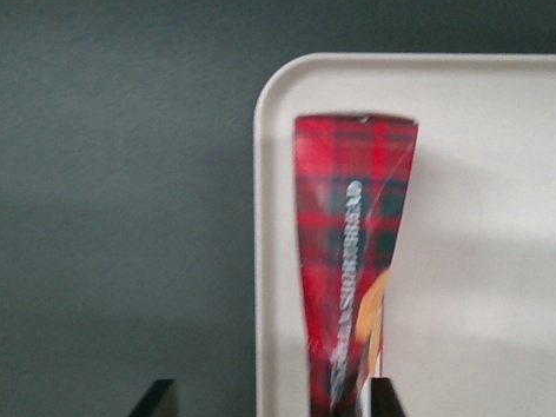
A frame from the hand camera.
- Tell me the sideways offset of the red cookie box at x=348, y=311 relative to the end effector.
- right by 2.7 cm
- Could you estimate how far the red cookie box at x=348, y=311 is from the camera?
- approx. 15.2 cm
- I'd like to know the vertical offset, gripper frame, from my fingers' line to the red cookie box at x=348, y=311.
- up by 3.2 cm
